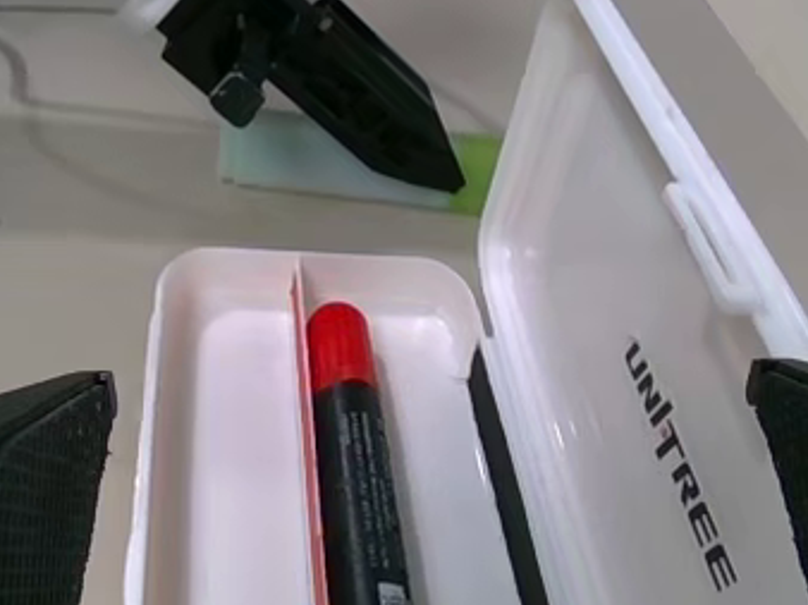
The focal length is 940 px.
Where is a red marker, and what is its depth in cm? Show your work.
Location: (366, 548)
Edges: (324, 560), (402, 549)
Size in the image = sqrt((402 - 324)^2 + (560 - 549)^2) = 79 px
True size ≈ 1.6 cm
Depth = focal length * true size / size in the image = 940 * 1.6 / 79 = 19.0 cm
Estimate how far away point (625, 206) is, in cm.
19.1
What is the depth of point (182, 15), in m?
0.265
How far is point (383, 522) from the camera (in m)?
0.198
